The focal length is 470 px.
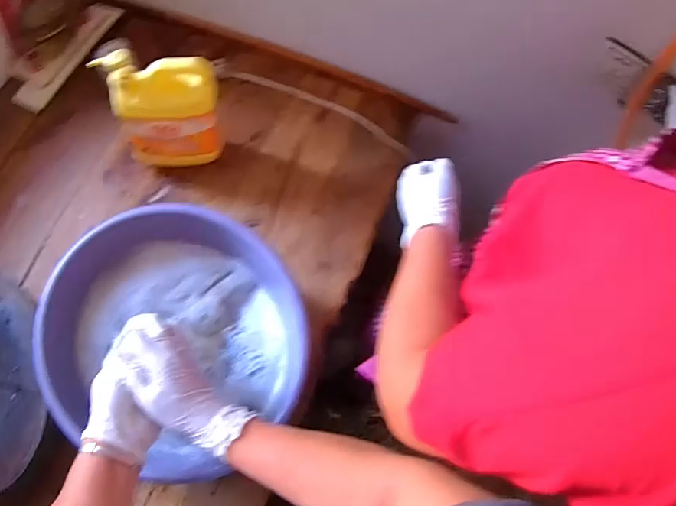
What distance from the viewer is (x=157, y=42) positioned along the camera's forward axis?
0.857 m

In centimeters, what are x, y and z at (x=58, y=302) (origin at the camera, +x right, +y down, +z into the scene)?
(-36.0, 7.2, 53.1)

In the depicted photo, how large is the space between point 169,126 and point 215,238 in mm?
181

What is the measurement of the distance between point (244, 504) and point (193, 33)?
87.5 cm

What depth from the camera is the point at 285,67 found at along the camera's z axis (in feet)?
2.836

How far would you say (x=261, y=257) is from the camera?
606mm

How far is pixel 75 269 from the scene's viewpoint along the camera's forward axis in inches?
21.60

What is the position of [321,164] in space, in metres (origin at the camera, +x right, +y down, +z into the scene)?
(-0.028, -0.150, 0.788)

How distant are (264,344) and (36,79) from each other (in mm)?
723

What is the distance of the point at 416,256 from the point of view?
0.461 m

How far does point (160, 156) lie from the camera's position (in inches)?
28.36

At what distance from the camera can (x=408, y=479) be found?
0.340 meters

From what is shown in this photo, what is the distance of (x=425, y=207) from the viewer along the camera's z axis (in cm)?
50.8

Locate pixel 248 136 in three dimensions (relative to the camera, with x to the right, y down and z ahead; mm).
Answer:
(-158, -204, 803)

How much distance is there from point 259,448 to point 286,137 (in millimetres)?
552

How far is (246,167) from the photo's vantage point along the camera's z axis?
0.783 m
